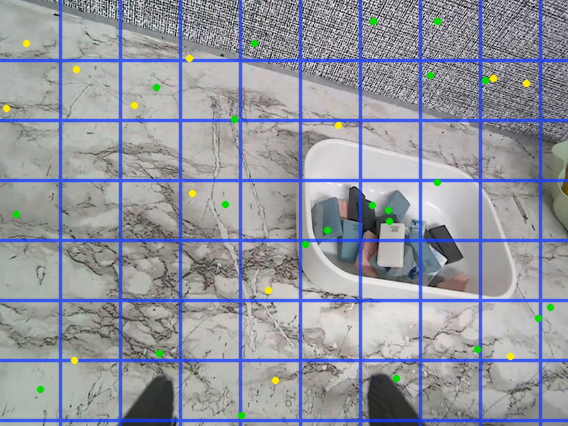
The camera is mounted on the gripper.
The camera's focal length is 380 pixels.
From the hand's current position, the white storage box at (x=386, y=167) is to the right.
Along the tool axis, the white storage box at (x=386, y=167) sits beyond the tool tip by 0.360 m.
